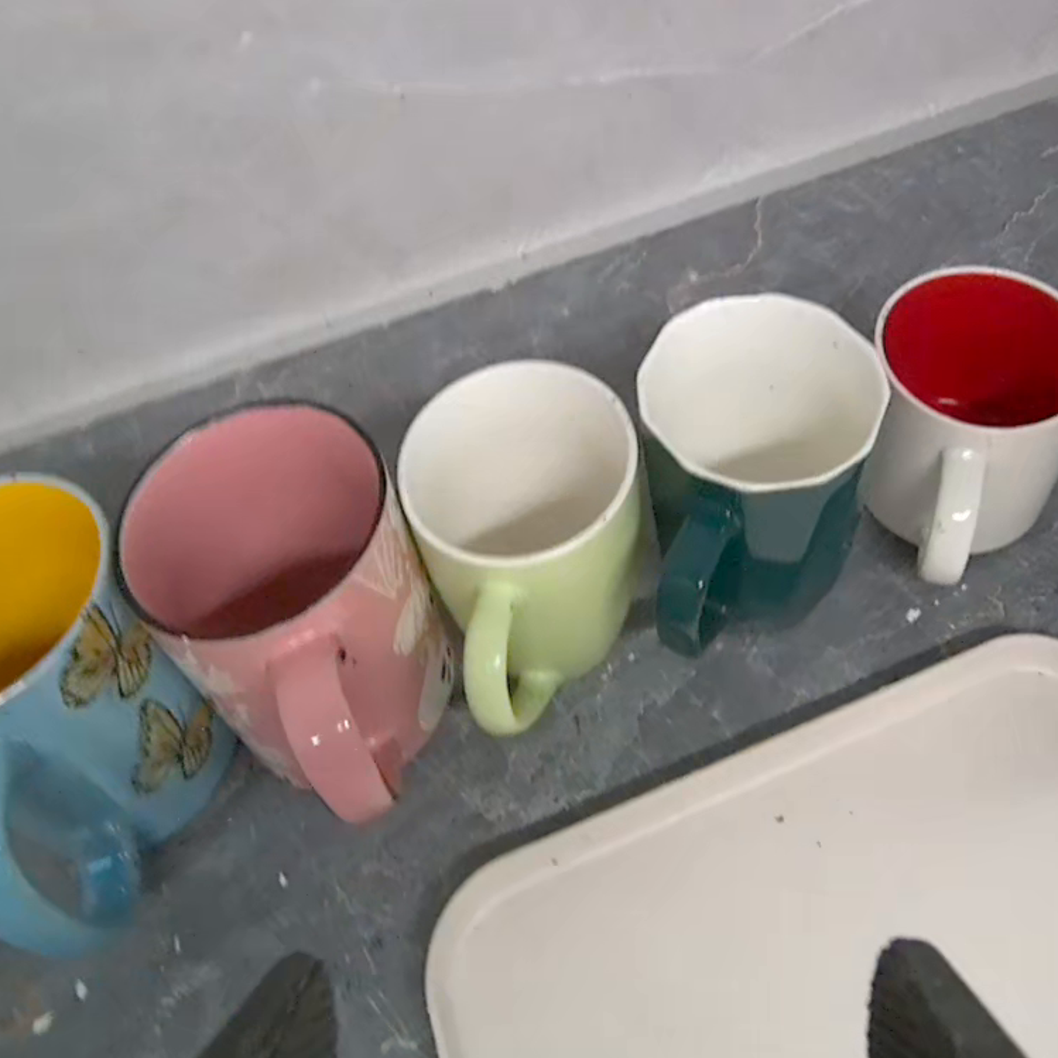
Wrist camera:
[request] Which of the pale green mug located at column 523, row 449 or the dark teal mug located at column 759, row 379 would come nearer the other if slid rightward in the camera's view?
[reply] the pale green mug
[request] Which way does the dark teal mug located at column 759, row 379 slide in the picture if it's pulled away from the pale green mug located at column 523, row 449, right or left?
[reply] right
